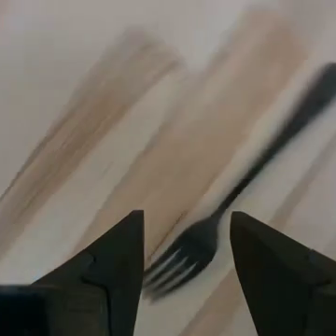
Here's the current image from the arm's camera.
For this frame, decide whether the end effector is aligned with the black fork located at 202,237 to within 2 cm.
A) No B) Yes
A)
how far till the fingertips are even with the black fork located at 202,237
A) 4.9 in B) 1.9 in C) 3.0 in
B)
